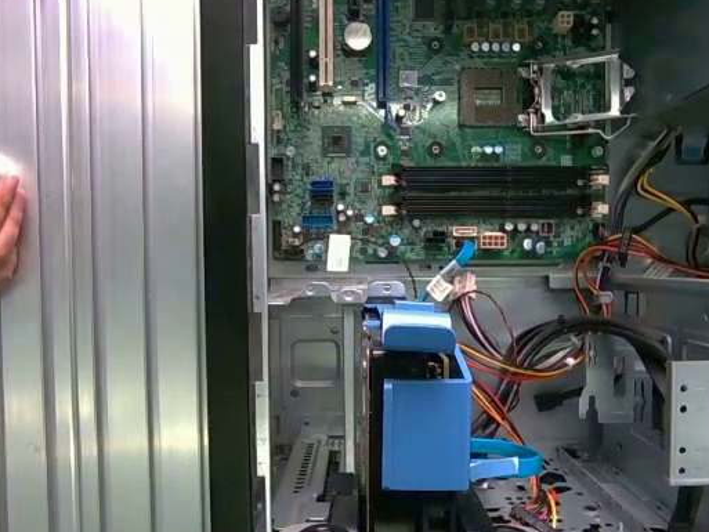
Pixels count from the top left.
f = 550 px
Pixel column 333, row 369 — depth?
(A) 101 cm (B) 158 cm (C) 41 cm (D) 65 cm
(C) 41 cm
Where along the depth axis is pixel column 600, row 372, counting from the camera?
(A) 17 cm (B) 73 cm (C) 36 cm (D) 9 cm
(C) 36 cm
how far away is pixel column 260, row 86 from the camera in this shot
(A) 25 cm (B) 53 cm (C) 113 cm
(A) 25 cm
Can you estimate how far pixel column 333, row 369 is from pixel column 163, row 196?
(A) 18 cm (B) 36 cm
(A) 18 cm
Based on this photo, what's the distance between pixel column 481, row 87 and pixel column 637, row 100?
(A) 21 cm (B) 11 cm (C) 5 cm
(B) 11 cm
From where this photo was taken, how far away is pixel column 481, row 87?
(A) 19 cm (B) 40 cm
(B) 40 cm
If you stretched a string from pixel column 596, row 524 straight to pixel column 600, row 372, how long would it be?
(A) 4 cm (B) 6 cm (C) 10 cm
(C) 10 cm
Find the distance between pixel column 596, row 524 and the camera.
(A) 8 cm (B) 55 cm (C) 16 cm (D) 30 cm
(D) 30 cm
